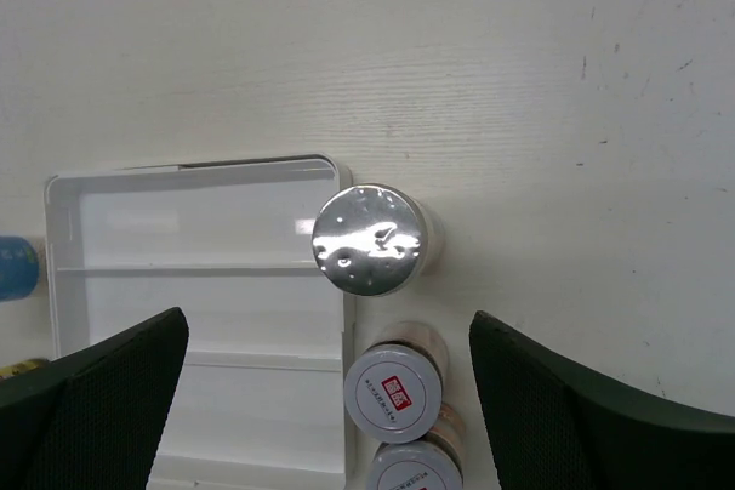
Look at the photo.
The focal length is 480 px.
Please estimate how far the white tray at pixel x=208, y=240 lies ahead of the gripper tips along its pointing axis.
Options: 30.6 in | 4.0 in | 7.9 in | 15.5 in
7.9 in

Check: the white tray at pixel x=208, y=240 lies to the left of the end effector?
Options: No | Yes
Yes

